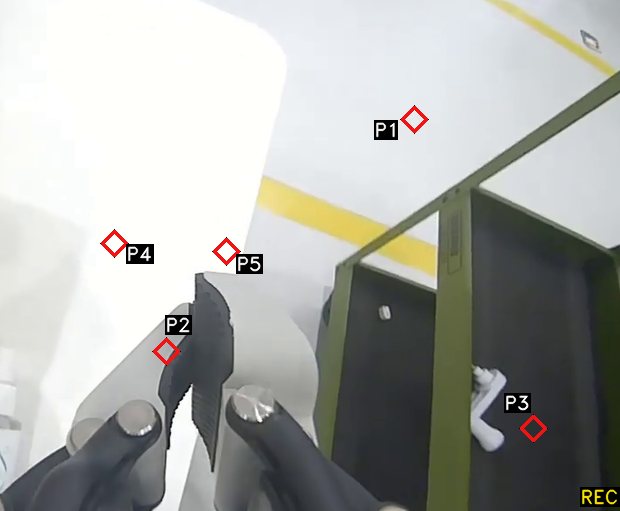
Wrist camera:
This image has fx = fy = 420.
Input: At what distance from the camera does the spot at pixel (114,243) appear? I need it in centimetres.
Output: 30.5 cm.
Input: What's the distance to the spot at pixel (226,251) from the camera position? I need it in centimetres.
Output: 34.7 cm.
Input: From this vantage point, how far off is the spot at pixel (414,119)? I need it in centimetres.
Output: 155.3 cm.
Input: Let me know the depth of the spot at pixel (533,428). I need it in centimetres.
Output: 70.1 cm.
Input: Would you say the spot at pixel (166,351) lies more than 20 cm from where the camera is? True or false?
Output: False.
